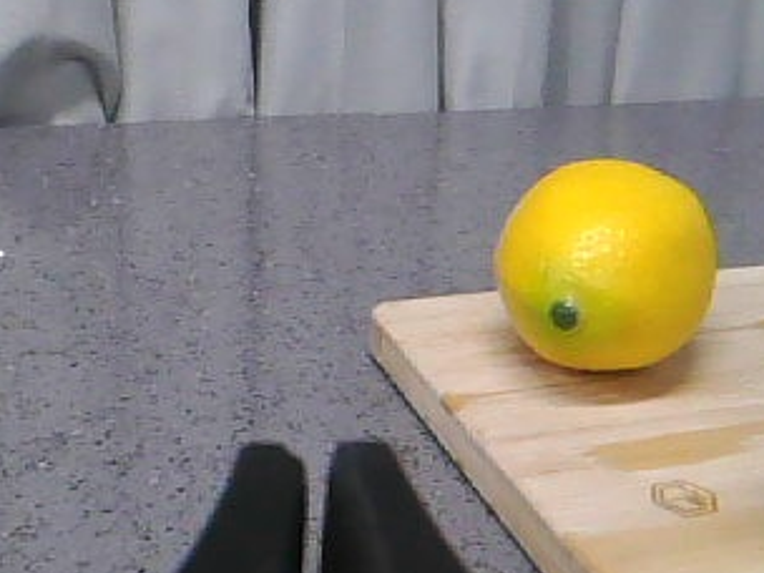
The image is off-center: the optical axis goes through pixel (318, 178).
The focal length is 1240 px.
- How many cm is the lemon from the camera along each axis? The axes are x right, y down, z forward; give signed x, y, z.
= (8.4, 2.0, 35.8)
